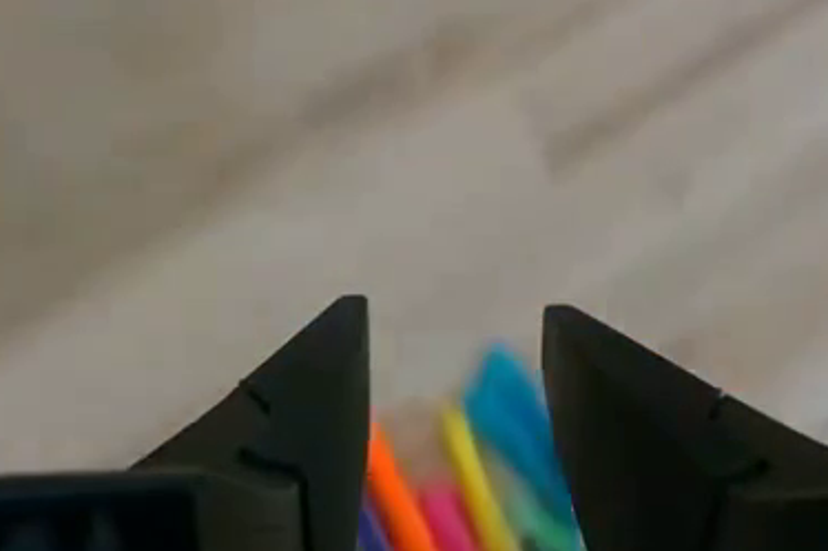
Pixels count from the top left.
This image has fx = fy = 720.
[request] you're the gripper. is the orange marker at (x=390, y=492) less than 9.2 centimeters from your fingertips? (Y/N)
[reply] N.
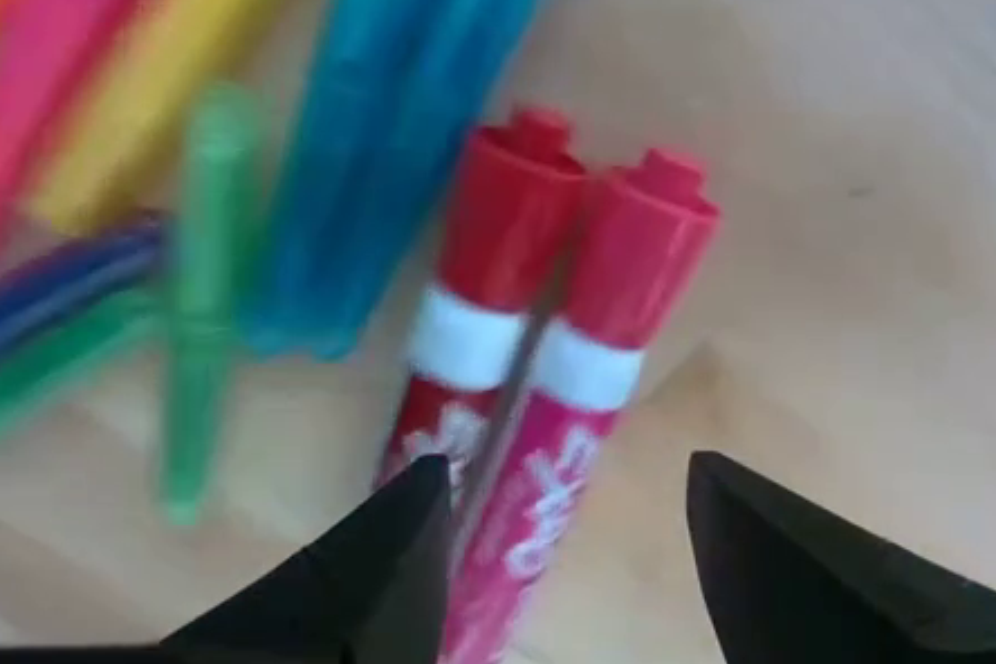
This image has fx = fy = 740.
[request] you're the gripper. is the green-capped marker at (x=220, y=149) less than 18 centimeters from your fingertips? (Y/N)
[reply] Y.
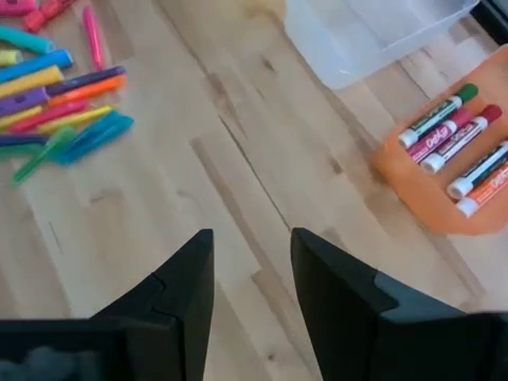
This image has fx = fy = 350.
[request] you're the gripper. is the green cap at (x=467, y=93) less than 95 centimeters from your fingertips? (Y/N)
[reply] Y.
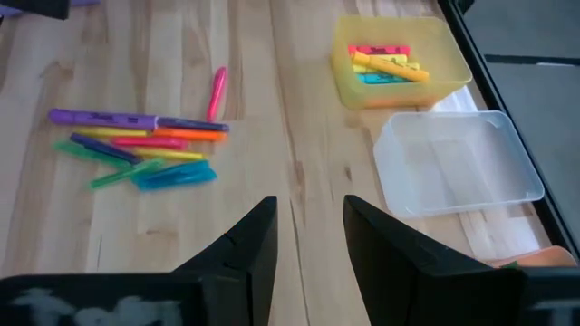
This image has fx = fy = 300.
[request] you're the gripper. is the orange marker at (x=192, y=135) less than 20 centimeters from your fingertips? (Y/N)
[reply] N.
